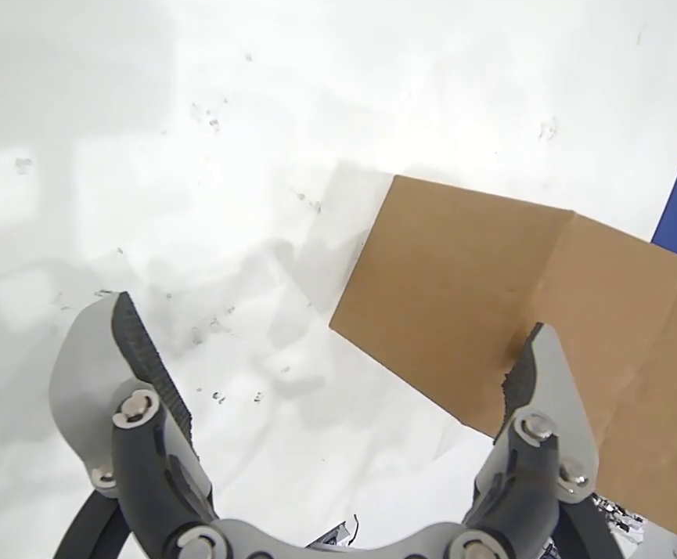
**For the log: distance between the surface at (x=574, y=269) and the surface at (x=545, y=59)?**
16.6 cm.

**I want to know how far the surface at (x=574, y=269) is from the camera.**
11.9 cm.

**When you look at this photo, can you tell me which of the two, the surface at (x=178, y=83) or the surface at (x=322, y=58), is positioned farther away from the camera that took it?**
The surface at (x=322, y=58).

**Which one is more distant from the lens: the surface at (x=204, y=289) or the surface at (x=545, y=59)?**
The surface at (x=545, y=59).

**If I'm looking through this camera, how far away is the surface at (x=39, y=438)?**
11.6 cm.

